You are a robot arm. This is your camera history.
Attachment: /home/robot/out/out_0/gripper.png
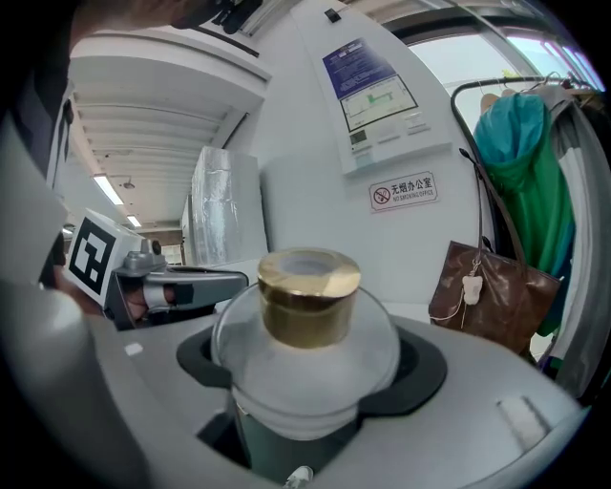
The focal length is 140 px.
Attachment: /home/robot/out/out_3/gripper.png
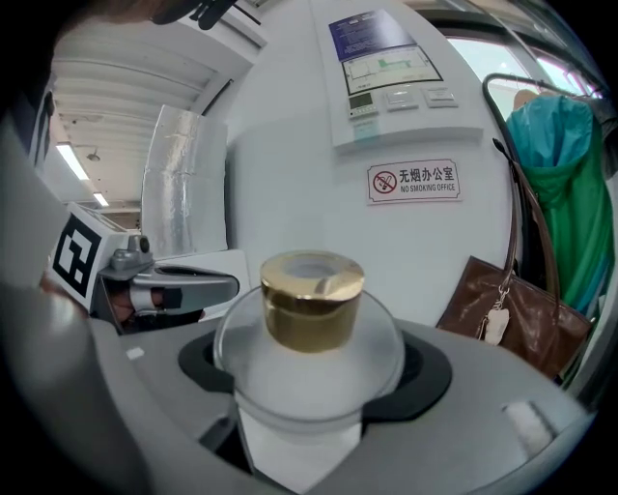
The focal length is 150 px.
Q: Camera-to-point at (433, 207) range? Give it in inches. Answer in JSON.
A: {"estimate_in": 11.7}
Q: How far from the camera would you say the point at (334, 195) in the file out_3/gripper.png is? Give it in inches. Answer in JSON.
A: {"estimate_in": 16.9}
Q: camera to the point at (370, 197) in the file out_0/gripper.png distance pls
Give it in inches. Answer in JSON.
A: {"estimate_in": 20.9}
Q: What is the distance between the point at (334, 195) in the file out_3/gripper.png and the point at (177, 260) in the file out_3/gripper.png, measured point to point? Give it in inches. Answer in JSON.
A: {"estimate_in": 23.5}
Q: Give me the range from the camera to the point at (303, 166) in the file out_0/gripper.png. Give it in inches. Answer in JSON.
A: {"estimate_in": 28.7}
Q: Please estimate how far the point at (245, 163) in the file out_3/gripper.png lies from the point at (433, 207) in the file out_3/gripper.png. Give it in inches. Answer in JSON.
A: {"estimate_in": 30.5}
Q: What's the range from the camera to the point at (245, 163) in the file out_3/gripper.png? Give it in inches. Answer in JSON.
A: {"estimate_in": 24.9}
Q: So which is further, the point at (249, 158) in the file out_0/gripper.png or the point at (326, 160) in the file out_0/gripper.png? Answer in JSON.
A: {"estimate": "point at (249, 158) in the file out_0/gripper.png"}
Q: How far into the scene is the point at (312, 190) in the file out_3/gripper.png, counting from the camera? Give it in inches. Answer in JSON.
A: {"estimate_in": 18.4}
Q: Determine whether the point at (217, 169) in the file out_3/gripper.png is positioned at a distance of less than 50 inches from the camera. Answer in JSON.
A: {"estimate": true}
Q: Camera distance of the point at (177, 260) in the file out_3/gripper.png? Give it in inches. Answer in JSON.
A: {"estimate_in": 16.6}
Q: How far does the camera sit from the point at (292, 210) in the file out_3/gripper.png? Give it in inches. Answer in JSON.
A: {"estimate_in": 20.2}
